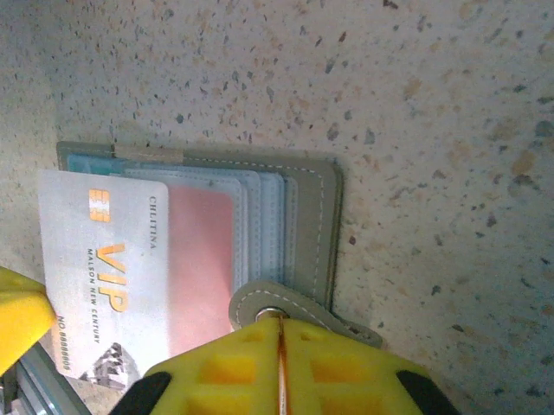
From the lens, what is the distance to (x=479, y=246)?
2.69 inches

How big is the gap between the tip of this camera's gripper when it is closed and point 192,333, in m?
0.035

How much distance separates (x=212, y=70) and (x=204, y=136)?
0.070 feet

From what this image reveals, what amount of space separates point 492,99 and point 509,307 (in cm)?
4.1

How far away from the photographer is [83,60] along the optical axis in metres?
0.162

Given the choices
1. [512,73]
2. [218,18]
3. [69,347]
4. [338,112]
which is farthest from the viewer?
[69,347]

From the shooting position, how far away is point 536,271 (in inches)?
2.48

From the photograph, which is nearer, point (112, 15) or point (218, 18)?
point (218, 18)

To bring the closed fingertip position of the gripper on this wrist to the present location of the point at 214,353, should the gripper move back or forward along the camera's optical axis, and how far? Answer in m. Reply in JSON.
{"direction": "back", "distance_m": 0.022}

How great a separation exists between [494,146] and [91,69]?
0.169 meters

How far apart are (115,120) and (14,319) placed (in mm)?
87

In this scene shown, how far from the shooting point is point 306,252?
0.299ft

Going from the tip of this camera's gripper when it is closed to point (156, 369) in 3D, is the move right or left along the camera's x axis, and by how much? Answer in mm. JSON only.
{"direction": "left", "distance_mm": 25}

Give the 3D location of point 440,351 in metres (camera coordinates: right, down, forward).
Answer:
(0.036, 0.032, 0.076)

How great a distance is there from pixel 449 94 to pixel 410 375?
0.182 feet

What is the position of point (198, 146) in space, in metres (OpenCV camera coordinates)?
(-0.028, -0.022, 0.117)

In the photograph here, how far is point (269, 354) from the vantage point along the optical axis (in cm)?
7.0

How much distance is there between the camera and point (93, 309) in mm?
125

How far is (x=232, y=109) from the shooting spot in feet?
0.346

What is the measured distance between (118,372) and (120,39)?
0.134 meters

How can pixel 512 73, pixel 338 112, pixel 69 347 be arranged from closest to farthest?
1. pixel 512 73
2. pixel 338 112
3. pixel 69 347

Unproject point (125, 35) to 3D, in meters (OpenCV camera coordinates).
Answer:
(-0.062, -0.072, 0.137)

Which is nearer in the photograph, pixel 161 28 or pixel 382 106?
pixel 382 106

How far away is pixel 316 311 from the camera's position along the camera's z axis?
3.47 inches

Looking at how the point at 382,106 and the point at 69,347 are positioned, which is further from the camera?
the point at 69,347

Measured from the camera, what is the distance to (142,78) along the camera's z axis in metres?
0.133

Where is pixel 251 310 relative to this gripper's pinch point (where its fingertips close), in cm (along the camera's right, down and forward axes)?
(-0.9, -0.6, 0.3)
